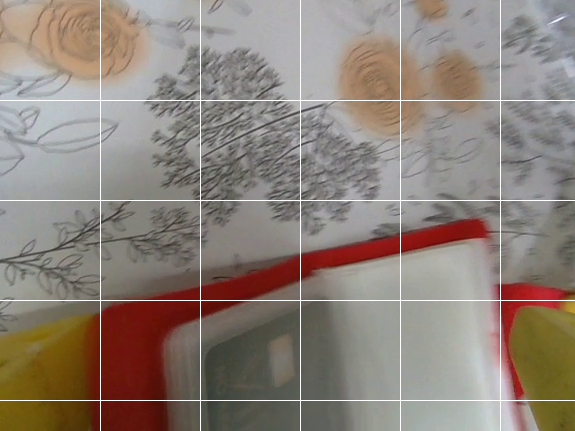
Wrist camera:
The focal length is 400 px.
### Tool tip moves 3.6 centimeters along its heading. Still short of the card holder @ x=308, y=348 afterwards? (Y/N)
N

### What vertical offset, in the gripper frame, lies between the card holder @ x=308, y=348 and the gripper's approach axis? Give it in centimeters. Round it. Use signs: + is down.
3

